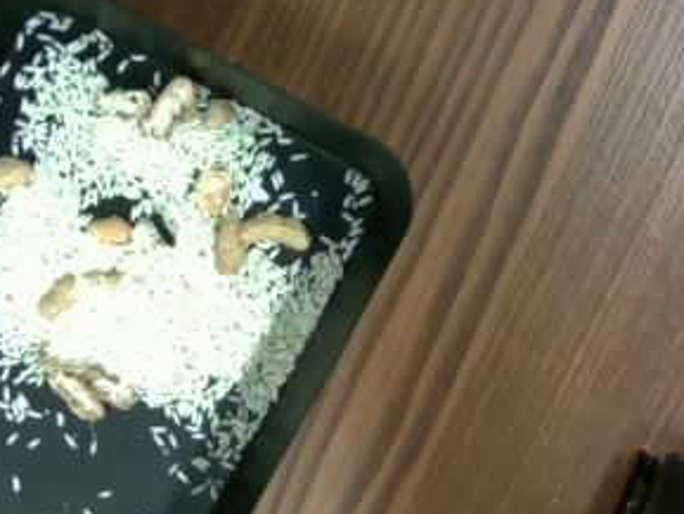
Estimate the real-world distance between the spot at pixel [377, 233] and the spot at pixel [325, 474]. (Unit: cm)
Approximately 10.6 cm.
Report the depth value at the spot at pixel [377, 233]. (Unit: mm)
Approximately 315 mm.
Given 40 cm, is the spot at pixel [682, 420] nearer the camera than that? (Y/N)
Y.
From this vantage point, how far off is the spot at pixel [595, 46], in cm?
Approximately 32.3 cm.
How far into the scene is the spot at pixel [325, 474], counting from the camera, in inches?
Approximately 13.1 in.
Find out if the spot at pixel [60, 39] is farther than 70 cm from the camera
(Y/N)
N.
